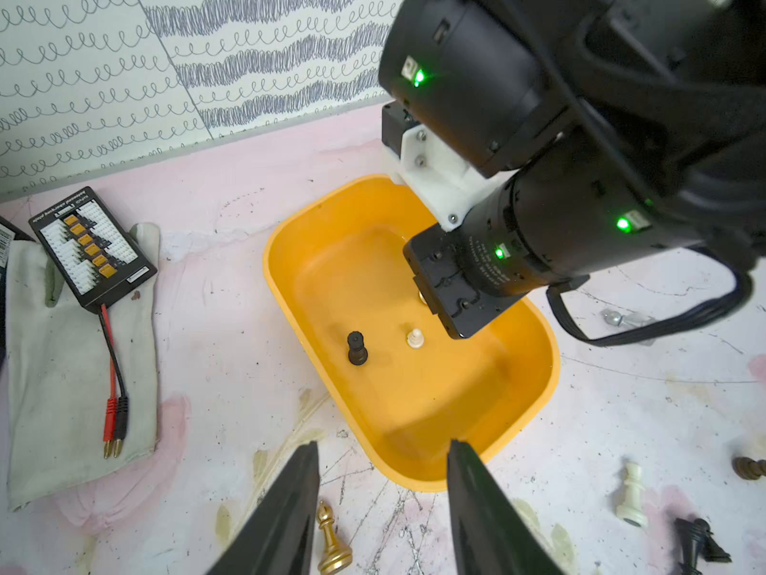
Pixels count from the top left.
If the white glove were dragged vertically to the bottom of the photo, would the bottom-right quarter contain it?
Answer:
No.
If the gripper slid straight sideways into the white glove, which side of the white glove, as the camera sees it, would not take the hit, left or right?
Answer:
Left.
